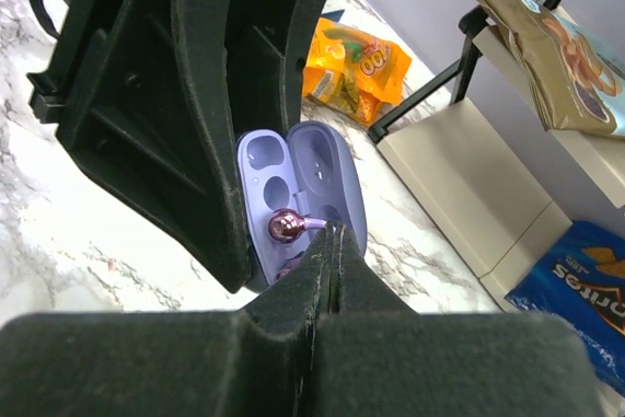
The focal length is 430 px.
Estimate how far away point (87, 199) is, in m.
0.398
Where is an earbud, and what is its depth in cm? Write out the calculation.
Position in the image: (288, 223)
Edge pixels: (291, 242), (300, 214)
Span in pixels = √((300 - 291)² + (242 - 214)²) = 29 px
Actual span ≈ 1.1 cm
Distance = focal length · actual span / span in pixels = 430 · 1.1 / 29 = 16.3 cm
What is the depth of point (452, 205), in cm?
59.5
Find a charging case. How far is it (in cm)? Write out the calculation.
Position in the image: (304, 173)
Edge pixels: (246, 210), (361, 189)
Span in pixels = √((361 - 246)² + (210 - 189)²) = 117 px
Actual span ≈ 4.3 cm
Distance = focal length · actual span / span in pixels = 430 · 4.3 / 117 = 15.8 cm
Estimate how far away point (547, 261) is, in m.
0.612
